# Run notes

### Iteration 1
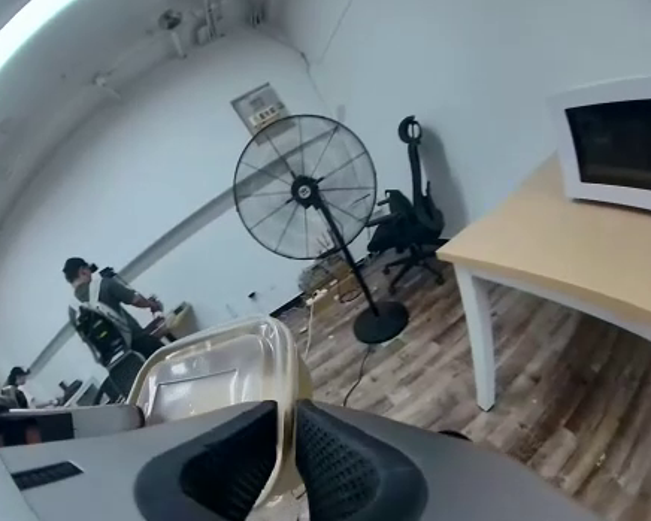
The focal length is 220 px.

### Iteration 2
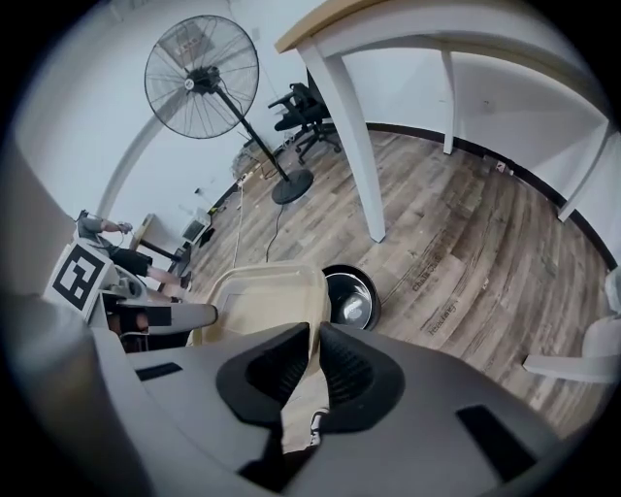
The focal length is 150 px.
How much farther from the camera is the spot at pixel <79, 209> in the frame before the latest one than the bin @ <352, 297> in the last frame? 1.14 metres
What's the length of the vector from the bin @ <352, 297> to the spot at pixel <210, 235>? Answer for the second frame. 1.98 metres
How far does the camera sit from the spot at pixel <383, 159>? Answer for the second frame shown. 1.01 metres
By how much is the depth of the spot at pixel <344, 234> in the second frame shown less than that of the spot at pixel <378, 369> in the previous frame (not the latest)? 0.50 metres
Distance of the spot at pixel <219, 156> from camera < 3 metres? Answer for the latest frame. yep
